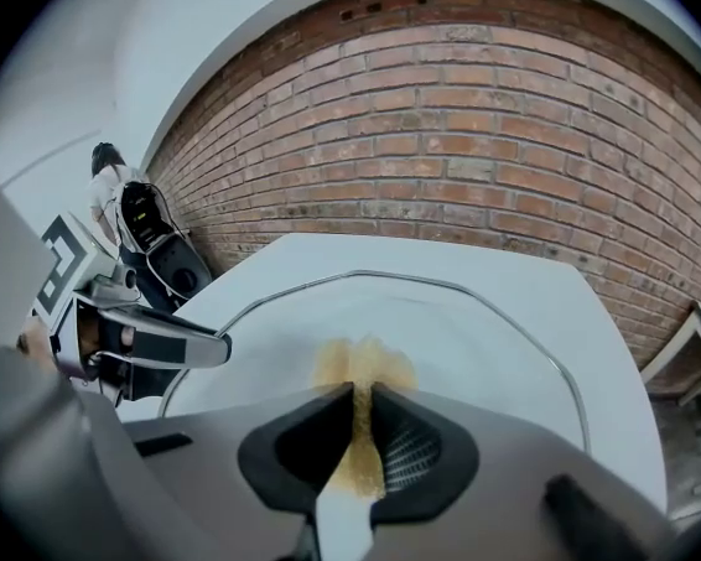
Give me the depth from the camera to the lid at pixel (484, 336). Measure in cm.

Roughly 19.4 centimeters.

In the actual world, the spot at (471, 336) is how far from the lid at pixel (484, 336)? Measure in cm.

Estimated: 1.9 centimeters.

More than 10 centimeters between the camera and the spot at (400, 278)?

yes

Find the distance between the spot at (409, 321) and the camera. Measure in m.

0.237 meters.

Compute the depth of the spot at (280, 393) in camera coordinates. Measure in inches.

7.0 inches or so.

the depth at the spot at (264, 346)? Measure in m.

Around 0.234 meters.

